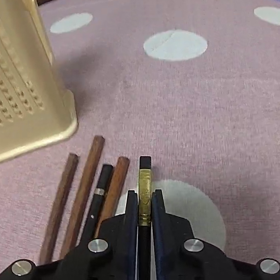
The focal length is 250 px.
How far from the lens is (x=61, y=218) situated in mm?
147

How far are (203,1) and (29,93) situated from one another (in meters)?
0.31

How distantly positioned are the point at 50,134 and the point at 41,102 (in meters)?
0.03

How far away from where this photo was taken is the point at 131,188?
0.15 metres

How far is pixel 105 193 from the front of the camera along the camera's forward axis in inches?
5.95

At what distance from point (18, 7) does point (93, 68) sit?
139 millimetres

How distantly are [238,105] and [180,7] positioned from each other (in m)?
0.22

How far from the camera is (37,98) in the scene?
0.16 meters

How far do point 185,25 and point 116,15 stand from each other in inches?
4.44

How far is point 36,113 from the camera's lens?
166mm

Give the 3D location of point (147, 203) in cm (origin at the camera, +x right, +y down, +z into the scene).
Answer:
(0.4, 3.1, 11.8)

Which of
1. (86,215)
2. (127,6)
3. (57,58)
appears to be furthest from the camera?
(127,6)

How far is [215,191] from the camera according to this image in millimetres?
144

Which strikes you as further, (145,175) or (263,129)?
(263,129)

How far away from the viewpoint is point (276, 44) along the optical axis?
23.4 cm

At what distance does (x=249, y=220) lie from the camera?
128mm

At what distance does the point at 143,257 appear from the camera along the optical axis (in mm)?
109

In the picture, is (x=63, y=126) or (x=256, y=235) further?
(x=63, y=126)

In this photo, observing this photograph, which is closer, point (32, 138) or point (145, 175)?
point (145, 175)

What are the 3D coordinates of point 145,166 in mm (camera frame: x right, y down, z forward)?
(3, 15, 141)

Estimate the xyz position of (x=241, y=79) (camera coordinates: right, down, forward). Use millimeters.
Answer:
(91, -54, 204)

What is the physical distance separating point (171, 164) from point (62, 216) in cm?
7.9

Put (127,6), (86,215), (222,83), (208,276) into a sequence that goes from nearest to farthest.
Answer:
(208,276), (86,215), (222,83), (127,6)
